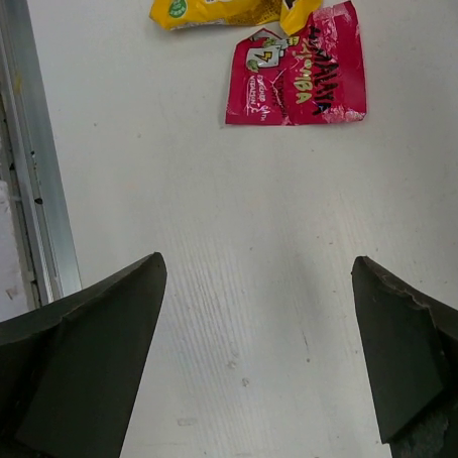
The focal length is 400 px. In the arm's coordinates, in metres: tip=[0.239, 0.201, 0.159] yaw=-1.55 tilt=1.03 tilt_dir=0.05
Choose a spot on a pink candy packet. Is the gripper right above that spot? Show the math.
Pink candy packet: at (302, 79)
Going straight down, the gripper lands at: (276, 271)
Offset right in the image ≈ 0.019 m
Offset up in the image ≈ 0.141 m
Image right, in the arm's axes = (cos(yaw), sin(yaw)) = (cos(-1.55), sin(-1.55)) = (0.021, -1.000)
Image up, in the arm's axes = (-sin(yaw), cos(yaw)) = (1.000, 0.021)
Move = offset right · image right + offset up · image up = 0.019 · (0.021, -1.000) + 0.141 · (1.000, 0.021) = (0.141, -0.016) m
New position = tip + move = (0.239, 0.201) + (0.141, -0.016) = (0.380, 0.185) m
Distance to move = √(0.141² + (-0.016)²) = 0.142 m
Lined up (within 0.02 m)? 0.142 ≥ 0.02, so no
